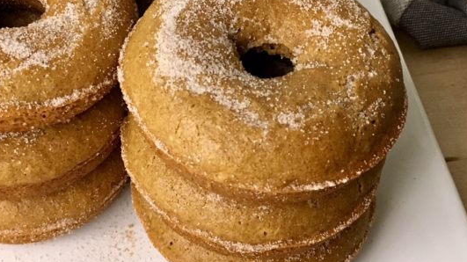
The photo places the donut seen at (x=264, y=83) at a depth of 290 mm.
